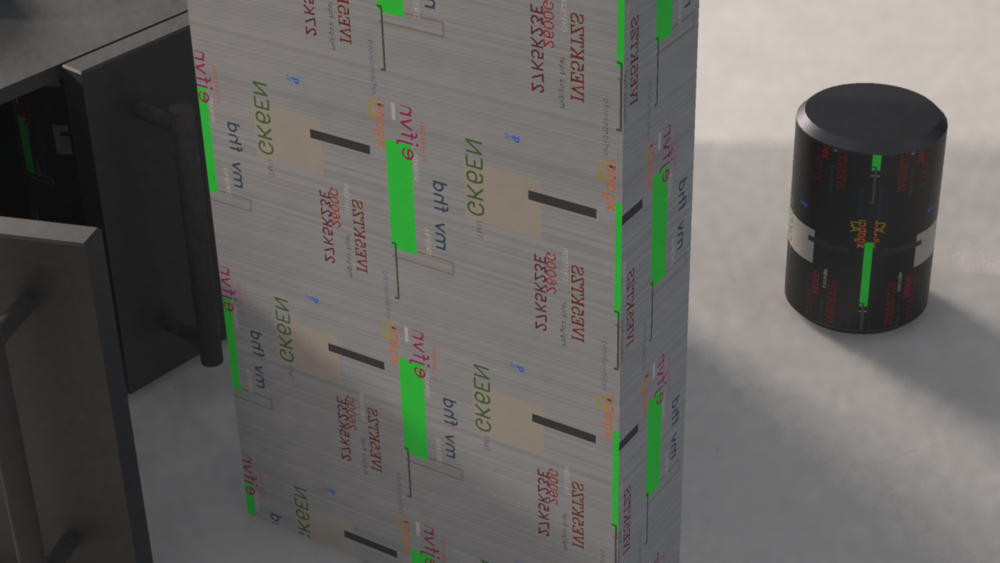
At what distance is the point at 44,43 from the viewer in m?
0.851

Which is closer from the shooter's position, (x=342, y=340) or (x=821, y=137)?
(x=342, y=340)

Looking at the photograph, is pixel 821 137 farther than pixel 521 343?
Yes

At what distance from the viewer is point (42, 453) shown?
0.754 meters

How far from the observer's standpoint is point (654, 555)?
75.2 cm

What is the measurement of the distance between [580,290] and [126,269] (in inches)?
11.82

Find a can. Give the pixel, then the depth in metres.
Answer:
(864, 206), 0.907 metres

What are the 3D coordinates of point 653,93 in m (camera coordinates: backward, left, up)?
(-0.636, -0.053, 0.064)

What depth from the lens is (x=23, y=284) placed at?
2.332 feet

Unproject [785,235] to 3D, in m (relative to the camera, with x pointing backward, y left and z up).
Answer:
(-1.037, -0.159, 0.026)

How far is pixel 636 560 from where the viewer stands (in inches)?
29.01

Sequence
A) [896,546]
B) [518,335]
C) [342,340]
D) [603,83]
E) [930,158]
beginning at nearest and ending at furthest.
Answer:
[603,83]
[518,335]
[342,340]
[896,546]
[930,158]

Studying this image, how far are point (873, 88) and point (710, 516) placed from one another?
252 millimetres

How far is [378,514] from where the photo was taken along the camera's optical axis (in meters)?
0.786

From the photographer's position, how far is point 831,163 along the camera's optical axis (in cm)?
90.3

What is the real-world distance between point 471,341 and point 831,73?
57.7 cm

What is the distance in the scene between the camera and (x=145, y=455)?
2.872 ft

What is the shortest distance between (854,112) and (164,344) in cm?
36.0
